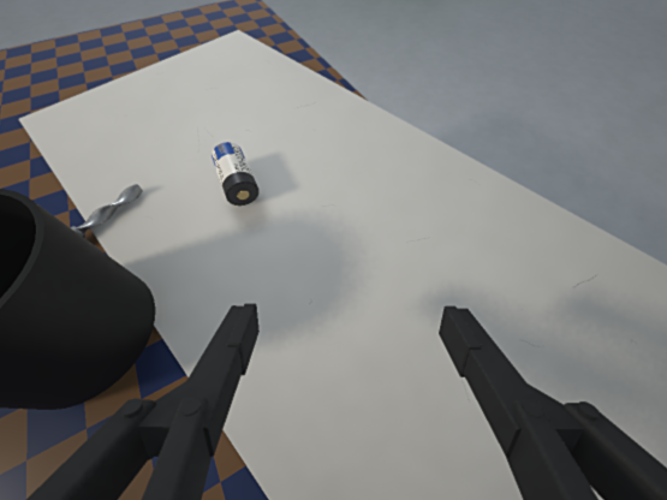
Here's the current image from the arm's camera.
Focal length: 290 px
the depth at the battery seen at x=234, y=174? Roughly 21.9cm.
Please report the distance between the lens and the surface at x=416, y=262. Roughly 20.9cm.
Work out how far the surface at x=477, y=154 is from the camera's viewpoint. Its depth is about 131.2cm.
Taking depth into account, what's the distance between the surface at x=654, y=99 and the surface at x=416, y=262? It comes to 223.6cm.
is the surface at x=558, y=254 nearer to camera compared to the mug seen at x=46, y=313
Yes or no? No
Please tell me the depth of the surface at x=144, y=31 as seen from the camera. Roughly 40.1cm from the viewpoint.
